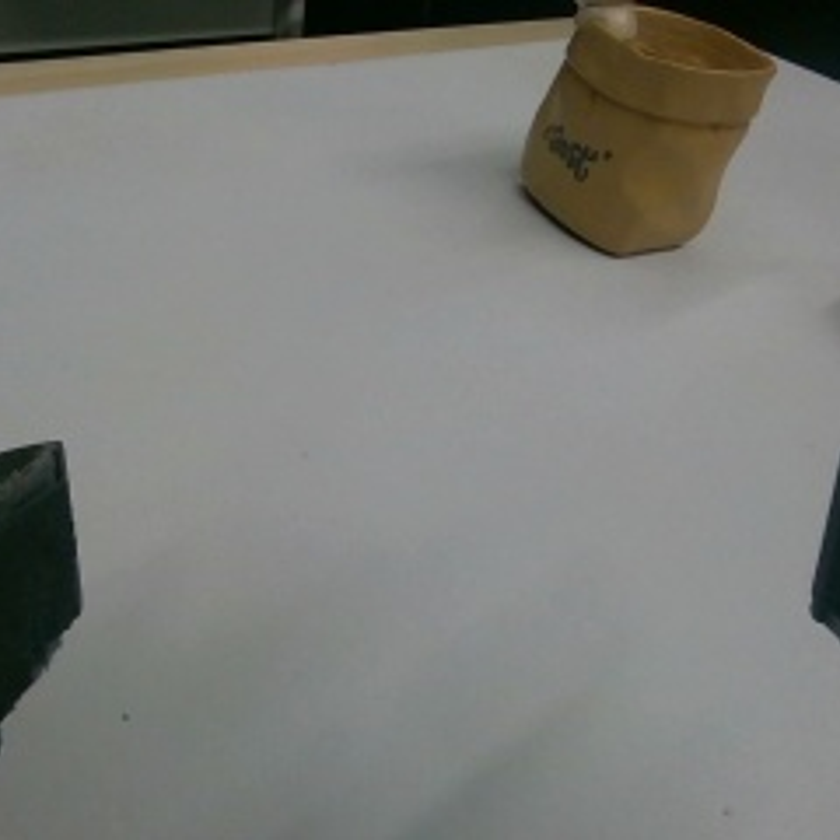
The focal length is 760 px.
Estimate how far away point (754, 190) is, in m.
0.394
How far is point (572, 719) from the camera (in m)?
0.165
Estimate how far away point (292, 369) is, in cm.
23.6
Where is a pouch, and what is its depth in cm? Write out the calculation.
Position in the image: (642, 131)
Edges: (548, 91), (725, 168)
Size in pixels = √((725 − 548)² + (168 − 91)²) = 193 px
Physical size ≈ 7.6 cm
Depth = focal length × physical size / size in pixels = 760 × 7.6 / 193 = 29.9 cm
